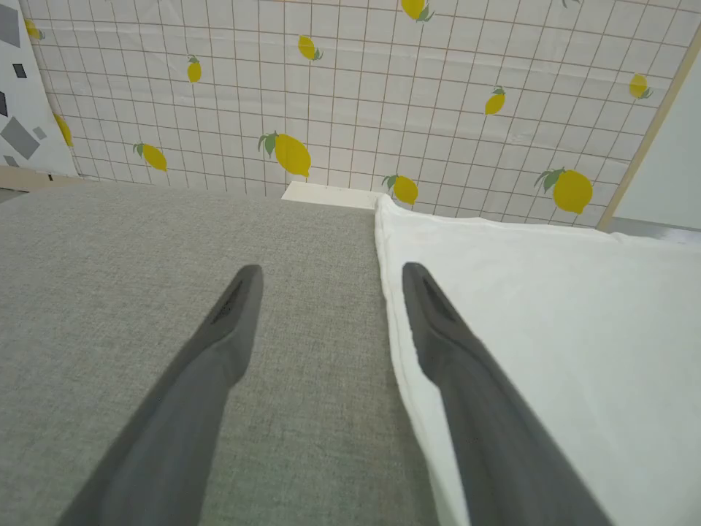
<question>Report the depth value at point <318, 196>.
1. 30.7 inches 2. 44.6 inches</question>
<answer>1. 30.7 inches</answer>
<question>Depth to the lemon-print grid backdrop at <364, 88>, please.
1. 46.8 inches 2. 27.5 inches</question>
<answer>2. 27.5 inches</answer>
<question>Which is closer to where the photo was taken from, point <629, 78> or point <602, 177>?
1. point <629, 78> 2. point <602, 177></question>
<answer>1. point <629, 78></answer>
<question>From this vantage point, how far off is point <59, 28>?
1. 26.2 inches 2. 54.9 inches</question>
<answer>1. 26.2 inches</answer>
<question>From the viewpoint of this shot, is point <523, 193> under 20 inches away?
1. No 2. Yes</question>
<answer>1. No</answer>
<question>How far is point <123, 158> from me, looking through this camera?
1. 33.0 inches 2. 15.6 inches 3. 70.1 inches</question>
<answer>1. 33.0 inches</answer>
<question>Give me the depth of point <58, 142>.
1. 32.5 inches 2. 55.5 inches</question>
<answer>1. 32.5 inches</answer>
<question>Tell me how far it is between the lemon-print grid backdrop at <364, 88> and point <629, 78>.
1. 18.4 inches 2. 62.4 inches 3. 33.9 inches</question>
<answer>1. 18.4 inches</answer>
